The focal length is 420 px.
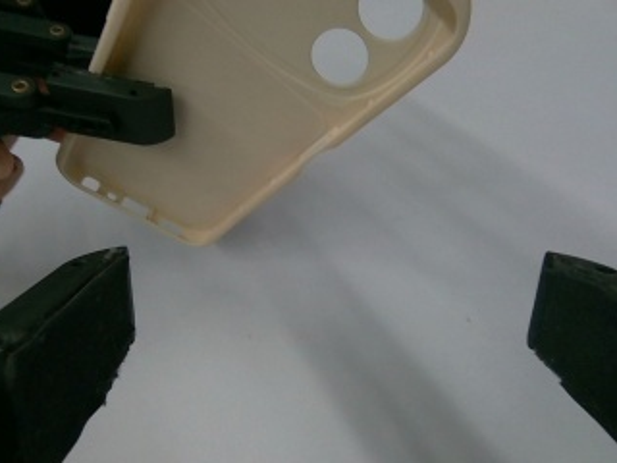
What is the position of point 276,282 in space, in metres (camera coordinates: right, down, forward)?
(-0.017, 0.027, 0.218)

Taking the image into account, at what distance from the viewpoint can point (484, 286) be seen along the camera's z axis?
0.619 feet

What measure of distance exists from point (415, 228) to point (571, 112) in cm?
10.6

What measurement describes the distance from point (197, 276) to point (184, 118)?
0.10 meters

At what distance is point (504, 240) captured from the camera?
19.8cm

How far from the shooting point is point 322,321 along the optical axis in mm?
200

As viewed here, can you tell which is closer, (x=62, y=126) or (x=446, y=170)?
(x=62, y=126)

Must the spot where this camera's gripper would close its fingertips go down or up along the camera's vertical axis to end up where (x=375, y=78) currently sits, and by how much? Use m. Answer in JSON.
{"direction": "up", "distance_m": 0.059}

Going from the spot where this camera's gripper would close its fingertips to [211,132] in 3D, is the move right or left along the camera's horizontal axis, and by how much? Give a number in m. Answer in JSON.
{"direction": "left", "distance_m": 0.041}

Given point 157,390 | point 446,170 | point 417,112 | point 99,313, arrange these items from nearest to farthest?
1. point 99,313
2. point 157,390
3. point 446,170
4. point 417,112

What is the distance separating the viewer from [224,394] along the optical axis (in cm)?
19.3

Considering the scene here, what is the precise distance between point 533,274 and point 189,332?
0.17 metres

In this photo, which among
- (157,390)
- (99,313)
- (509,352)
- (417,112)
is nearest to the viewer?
(99,313)

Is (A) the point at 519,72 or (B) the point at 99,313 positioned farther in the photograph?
(A) the point at 519,72

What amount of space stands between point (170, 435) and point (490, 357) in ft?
0.47

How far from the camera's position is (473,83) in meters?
0.26

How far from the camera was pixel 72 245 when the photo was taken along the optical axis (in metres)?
0.27

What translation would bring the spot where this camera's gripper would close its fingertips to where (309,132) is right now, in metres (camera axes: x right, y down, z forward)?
(-0.003, -0.044, 0.047)

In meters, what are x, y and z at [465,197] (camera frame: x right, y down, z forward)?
(0.079, -0.017, 0.215)

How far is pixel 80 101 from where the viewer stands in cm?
13.4

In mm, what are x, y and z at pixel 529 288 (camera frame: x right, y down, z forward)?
(95, 24, 184)

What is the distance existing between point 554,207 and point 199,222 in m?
0.17

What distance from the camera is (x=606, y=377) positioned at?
7.0 cm

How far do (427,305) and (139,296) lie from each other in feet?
0.52

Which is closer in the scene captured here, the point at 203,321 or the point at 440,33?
the point at 440,33

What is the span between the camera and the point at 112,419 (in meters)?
0.20

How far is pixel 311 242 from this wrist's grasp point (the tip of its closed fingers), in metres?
0.11
